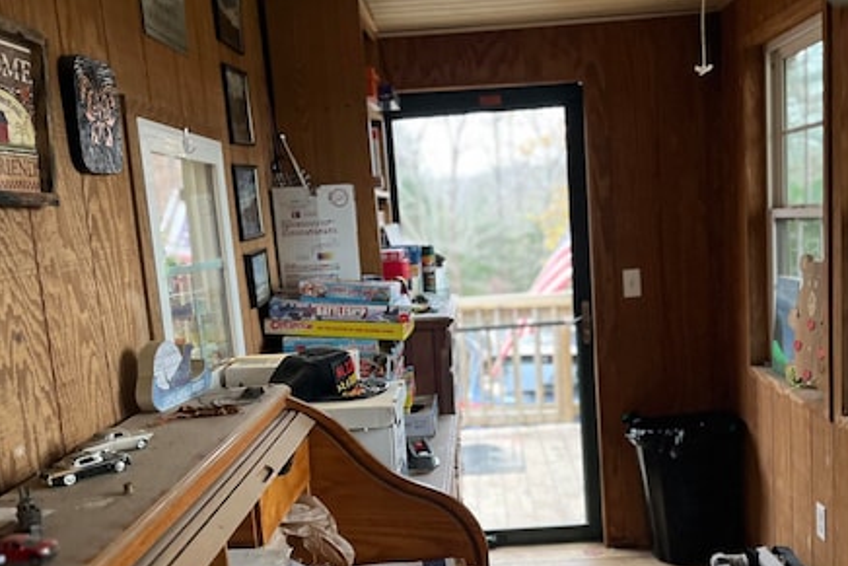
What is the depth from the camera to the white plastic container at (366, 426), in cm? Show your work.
Edges: (317, 403), (405, 474)
Actual size across the view ~ 27.0 cm
Size in pixels = sqrt((405 - 317)**2 + (474 - 403)**2) = 113 px
Focal length ~ 890 px
Depth = focal length * actual size / size in pixels = 890 * 27.0 / 113 = 212.7 cm
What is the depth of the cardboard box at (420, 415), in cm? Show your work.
Edges: (424, 396), (424, 439)
Actual size across the view ~ 14.8 cm
Size in pixels = 439 - 396 = 43 px
Depth = focal length * actual size / size in pixels = 890 * 14.8 / 43 = 306.3 cm
